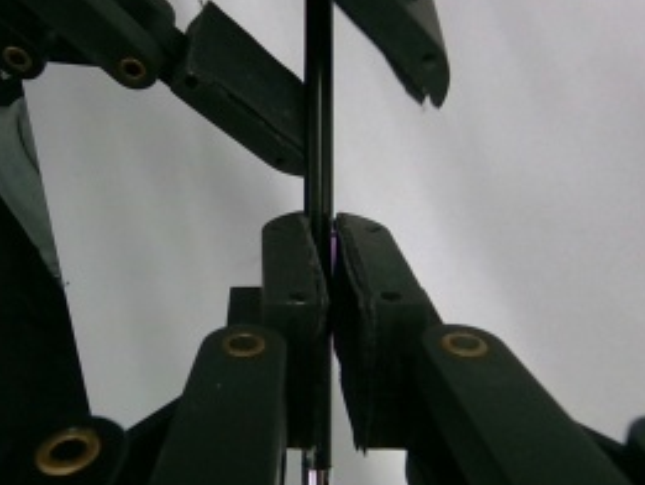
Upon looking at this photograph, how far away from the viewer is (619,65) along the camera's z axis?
19.3 cm

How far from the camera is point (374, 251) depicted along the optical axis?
0.279 ft

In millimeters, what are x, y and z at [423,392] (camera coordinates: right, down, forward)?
(12, 19, 69)

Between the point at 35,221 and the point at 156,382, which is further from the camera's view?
the point at 35,221

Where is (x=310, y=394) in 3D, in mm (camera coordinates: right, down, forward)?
(-2, 21, 77)

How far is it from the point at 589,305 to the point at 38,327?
255 millimetres

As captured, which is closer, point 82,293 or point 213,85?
point 213,85

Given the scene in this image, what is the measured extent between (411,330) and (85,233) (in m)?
0.161

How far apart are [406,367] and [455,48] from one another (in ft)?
0.519

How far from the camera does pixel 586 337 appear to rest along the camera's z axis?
0.178 meters

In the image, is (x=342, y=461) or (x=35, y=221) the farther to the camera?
(x=35, y=221)

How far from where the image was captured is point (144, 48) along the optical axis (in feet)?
0.334

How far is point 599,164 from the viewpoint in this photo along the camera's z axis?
0.616 ft

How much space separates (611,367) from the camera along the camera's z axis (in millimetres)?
176

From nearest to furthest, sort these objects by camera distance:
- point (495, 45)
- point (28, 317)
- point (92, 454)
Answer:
point (92, 454) → point (495, 45) → point (28, 317)

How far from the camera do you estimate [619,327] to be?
0.584ft

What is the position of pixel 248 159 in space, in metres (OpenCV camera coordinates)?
(-0.028, -0.031, 0.198)

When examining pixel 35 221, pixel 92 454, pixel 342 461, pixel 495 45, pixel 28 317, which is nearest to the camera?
pixel 92 454

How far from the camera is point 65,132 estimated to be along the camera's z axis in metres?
0.205

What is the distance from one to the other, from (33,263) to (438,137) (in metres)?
0.236

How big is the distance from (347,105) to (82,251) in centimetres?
11.4

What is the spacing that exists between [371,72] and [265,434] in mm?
169

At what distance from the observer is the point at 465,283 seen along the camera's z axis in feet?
0.604
